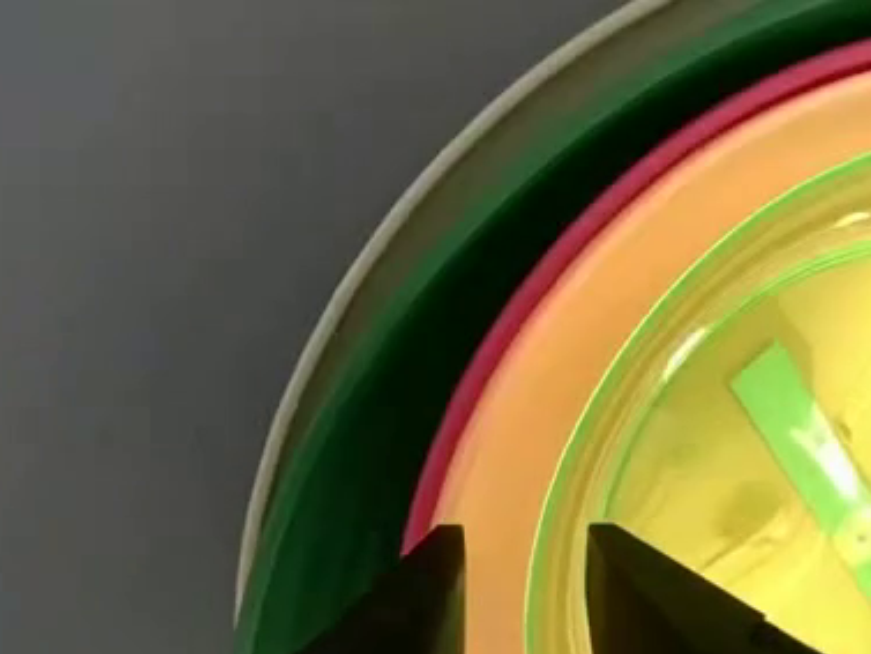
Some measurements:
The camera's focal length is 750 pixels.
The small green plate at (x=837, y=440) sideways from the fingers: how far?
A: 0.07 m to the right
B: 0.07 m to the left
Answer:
A: 0.07 m to the right
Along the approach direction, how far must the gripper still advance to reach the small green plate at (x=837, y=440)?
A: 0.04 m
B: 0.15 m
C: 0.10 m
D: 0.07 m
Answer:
A: 0.04 m
